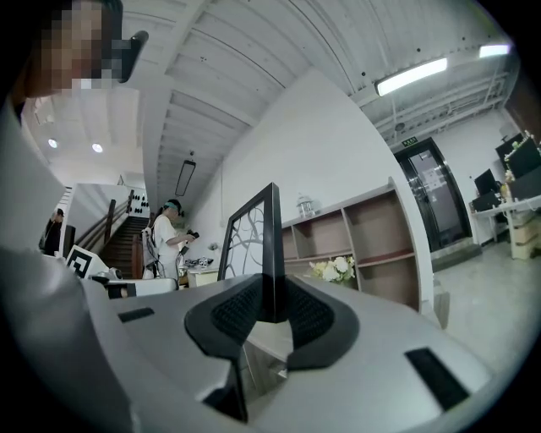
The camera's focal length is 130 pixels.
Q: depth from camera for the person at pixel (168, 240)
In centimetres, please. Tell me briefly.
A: The camera is 101.8 centimetres from the person at pixel (168, 240).
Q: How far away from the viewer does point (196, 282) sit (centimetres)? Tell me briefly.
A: It's roughly 103.1 centimetres from the lens.
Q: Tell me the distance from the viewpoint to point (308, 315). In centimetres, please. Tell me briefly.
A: That's 7.2 centimetres.
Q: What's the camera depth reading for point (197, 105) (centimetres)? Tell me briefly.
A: Its depth is about 124.1 centimetres.
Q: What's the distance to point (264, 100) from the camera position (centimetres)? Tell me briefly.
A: Close to 135.4 centimetres.
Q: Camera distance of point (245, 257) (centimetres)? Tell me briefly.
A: Roughly 13.8 centimetres.
